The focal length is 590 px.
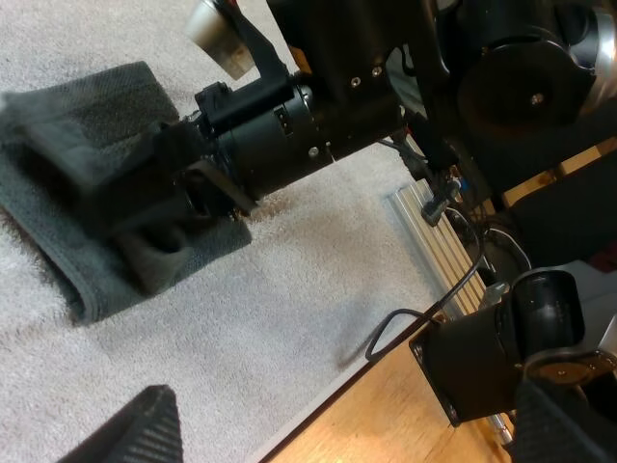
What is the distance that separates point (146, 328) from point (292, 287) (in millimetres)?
141

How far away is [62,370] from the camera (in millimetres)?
336

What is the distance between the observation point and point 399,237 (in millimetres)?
633

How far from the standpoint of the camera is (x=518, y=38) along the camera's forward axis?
0.267 m

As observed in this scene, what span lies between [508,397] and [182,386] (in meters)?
0.291

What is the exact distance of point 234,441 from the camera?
15.54 inches

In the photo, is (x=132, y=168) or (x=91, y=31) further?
(x=91, y=31)

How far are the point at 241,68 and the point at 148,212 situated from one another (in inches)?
4.14

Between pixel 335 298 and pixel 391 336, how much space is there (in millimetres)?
75

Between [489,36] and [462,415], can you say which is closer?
[489,36]

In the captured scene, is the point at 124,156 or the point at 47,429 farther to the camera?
the point at 124,156

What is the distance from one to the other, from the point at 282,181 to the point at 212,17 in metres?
0.094

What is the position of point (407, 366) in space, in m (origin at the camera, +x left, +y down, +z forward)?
(-0.081, 0.117, 0.552)

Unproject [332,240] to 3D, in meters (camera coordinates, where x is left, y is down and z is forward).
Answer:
(-0.010, -0.001, 0.552)

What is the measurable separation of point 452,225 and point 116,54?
1.345 feet

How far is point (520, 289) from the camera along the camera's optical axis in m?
0.505

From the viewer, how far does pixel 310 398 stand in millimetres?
456

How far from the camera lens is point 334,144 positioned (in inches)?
12.17

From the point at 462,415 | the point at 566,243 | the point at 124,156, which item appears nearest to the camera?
the point at 124,156

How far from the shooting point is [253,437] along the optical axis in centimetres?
40.6

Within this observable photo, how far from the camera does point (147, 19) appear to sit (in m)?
0.498

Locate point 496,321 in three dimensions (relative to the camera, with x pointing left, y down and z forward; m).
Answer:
(-0.154, 0.070, 0.516)

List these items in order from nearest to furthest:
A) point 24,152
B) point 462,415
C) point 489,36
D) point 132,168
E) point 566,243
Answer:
point 489,36 → point 132,168 → point 24,152 → point 462,415 → point 566,243
